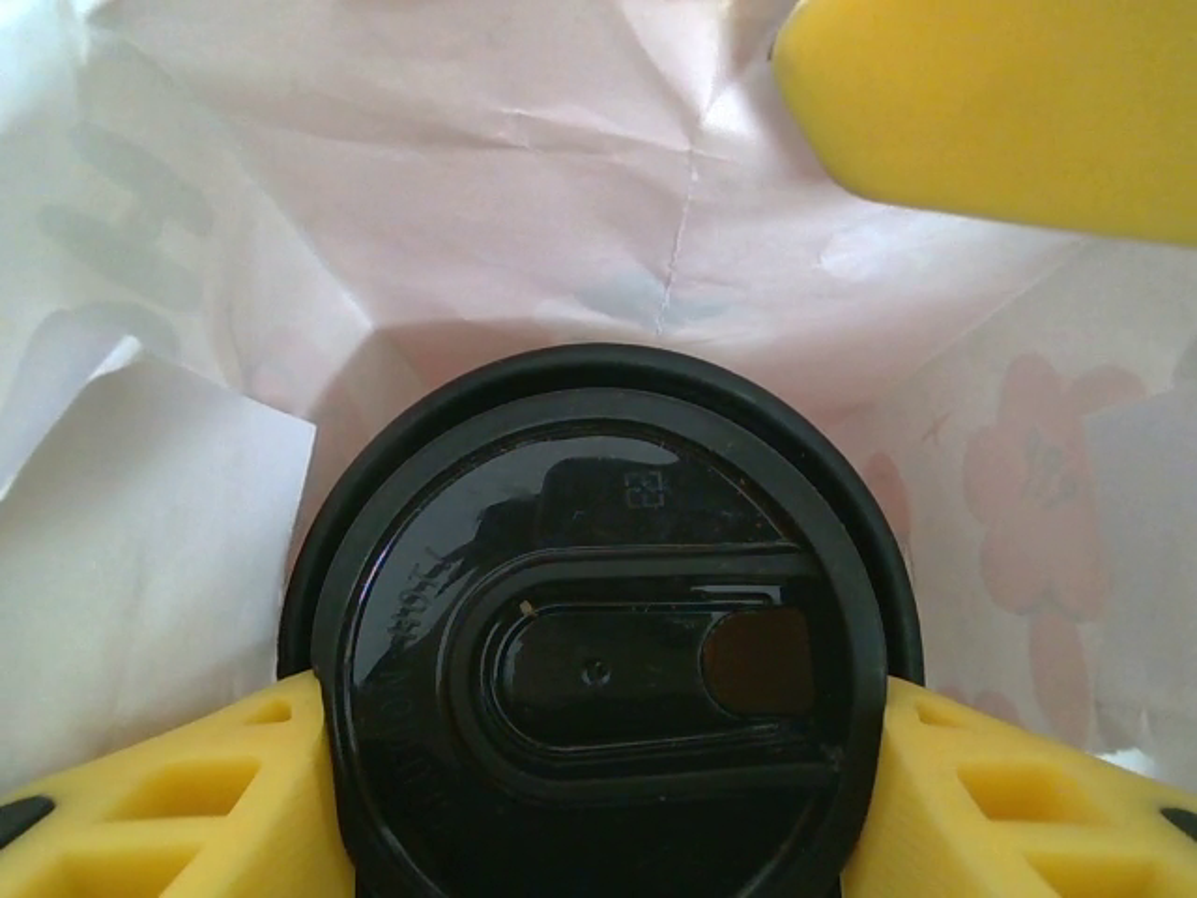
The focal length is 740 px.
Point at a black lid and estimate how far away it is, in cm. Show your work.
Location: (601, 599)
Edges: (283, 622), (915, 622)
Apparent size = 915 - 283 = 632 px
Actual size ≈ 7.8 cm
Depth = focal length · actual size / apparent size = 740 · 7.8 / 632 = 9.1 cm
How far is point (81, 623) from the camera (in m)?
0.072
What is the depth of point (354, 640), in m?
0.086
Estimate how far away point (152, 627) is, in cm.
7.9
